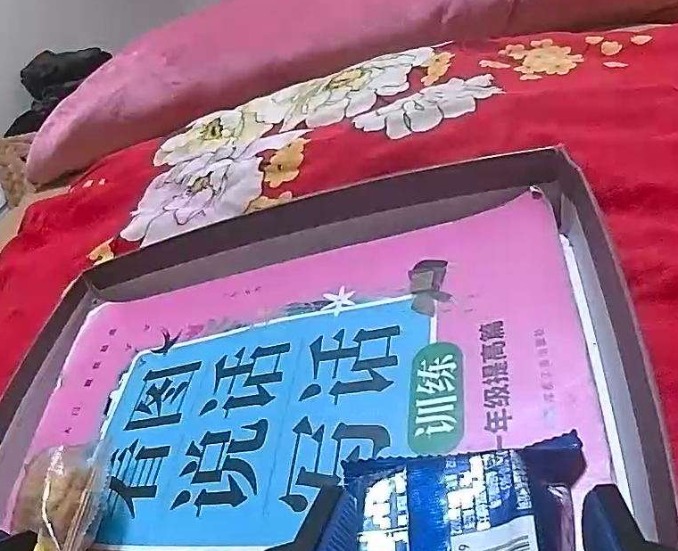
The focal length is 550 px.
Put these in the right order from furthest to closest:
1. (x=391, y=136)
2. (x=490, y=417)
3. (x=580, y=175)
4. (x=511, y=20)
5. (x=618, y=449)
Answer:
(x=511, y=20)
(x=391, y=136)
(x=580, y=175)
(x=490, y=417)
(x=618, y=449)

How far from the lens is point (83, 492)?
18.8 centimetres

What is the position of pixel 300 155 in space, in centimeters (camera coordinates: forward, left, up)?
(37.6, 2.9, 8.3)

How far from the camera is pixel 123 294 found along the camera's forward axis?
0.336 meters

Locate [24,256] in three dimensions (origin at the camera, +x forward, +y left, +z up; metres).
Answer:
(0.522, 0.342, 0.033)

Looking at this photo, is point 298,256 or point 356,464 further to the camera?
point 298,256

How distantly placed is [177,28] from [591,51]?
0.577 metres

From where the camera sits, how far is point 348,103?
458 mm

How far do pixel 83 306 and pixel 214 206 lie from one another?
12.1 centimetres

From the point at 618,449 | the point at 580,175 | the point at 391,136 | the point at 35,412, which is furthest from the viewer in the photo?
the point at 391,136

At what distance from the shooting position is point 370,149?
1.147 ft

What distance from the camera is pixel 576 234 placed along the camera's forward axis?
21.4cm

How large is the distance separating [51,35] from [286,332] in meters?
2.612

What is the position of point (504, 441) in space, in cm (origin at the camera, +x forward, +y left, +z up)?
(16.1, -5.1, -5.2)

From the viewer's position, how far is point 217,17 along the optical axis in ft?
2.281

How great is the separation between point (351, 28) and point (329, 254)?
0.400 m

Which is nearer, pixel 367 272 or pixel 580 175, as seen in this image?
pixel 580 175

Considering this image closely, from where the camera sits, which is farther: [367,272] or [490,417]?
[367,272]

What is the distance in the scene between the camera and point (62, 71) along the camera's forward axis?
6.443 ft

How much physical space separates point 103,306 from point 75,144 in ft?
1.747

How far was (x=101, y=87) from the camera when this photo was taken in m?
0.748

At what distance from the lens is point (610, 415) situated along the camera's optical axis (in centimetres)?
15.0

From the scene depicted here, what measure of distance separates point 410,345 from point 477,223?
76 millimetres
